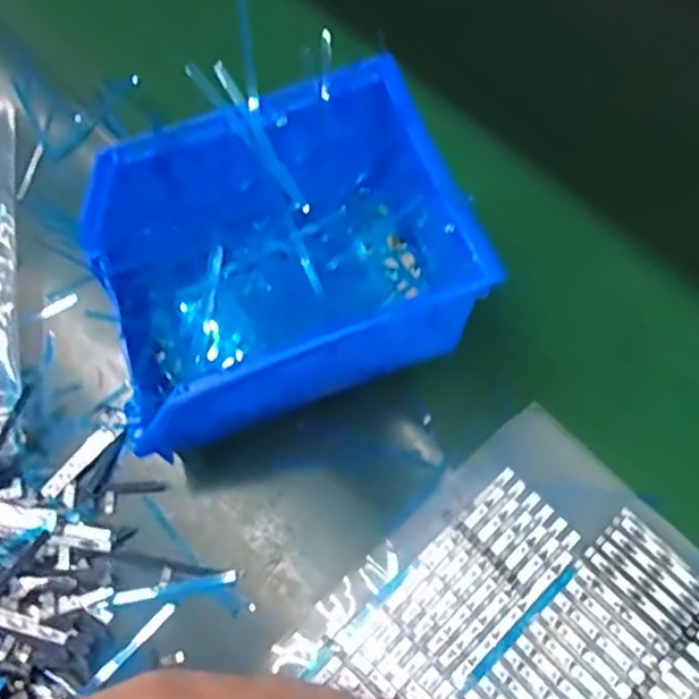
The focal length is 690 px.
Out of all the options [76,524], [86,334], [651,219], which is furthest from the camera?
[651,219]

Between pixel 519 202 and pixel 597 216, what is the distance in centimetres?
6.6

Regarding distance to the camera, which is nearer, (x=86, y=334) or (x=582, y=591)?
(x=582, y=591)

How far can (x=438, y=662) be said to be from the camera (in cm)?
24.4

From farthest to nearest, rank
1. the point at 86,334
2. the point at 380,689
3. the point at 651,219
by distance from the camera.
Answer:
1. the point at 651,219
2. the point at 86,334
3. the point at 380,689

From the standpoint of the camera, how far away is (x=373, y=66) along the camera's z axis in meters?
0.262

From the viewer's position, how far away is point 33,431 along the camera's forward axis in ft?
0.976

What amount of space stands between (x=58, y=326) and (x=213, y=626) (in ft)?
0.487

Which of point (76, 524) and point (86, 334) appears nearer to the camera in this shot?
point (76, 524)

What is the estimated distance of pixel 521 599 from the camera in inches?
9.76

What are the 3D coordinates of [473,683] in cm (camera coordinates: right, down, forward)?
(4.3, 11.7, 24.1)

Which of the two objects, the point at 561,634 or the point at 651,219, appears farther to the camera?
the point at 651,219

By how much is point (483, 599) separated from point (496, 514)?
31 millimetres

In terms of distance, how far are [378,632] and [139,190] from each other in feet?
0.622

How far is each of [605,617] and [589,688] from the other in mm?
24

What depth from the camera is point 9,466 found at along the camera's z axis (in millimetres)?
288

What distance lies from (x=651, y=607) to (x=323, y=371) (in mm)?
143

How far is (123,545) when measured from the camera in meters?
0.273

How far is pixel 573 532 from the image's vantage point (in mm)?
256

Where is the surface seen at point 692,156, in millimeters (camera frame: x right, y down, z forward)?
(268, -151, 538)

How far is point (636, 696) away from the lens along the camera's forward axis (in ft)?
0.766

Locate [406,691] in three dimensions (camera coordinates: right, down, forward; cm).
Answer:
(2.0, 12.0, 24.1)

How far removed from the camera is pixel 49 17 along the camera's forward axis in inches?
42.56
